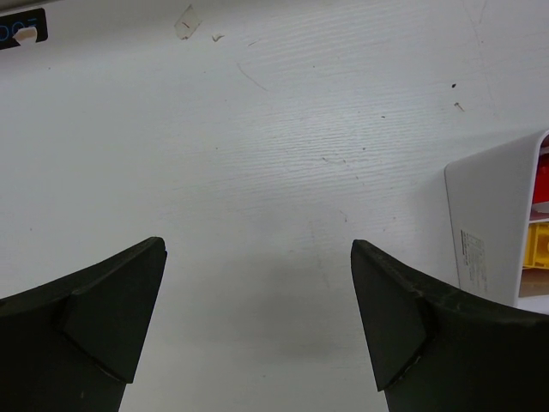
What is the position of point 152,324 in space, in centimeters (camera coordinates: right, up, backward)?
(-11.8, -11.7, -34.2)

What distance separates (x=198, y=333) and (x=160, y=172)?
0.541 feet

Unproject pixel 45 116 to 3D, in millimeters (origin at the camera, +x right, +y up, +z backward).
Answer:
(-237, 99, -354)

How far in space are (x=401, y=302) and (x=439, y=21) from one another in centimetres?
30.5

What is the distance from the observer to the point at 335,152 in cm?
31.3

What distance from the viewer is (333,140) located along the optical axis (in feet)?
1.025

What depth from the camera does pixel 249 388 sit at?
0.329 metres

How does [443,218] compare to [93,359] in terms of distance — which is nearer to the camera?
[93,359]

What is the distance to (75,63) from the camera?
348 millimetres

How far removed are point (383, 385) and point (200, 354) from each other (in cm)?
26.8

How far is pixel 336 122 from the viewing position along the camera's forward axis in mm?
312

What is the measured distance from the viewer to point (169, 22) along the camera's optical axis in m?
0.332

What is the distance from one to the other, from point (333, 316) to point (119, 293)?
24.7 cm

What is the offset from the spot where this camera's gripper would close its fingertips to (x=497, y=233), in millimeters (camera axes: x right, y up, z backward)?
(155, 1, -69)

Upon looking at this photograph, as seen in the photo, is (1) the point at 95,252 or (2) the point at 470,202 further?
(1) the point at 95,252

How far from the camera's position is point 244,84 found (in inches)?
12.72

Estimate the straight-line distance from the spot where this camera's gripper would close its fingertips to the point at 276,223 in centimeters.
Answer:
17.3

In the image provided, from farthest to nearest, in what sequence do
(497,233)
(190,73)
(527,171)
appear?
(190,73), (497,233), (527,171)

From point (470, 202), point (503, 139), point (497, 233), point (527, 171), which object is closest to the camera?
point (527, 171)

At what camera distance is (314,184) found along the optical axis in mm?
316

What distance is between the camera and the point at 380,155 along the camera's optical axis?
0.307 metres

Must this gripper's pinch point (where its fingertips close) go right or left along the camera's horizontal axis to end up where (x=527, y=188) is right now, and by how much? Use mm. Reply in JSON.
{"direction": "right", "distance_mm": 145}

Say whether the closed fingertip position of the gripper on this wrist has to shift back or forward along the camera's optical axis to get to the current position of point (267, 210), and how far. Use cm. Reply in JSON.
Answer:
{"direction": "forward", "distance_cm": 17.3}

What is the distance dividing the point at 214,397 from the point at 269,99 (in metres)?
0.299

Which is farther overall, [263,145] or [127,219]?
[127,219]

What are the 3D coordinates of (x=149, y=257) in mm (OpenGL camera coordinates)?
(-47, -19, -132)

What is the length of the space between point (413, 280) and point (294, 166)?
0.763 feet
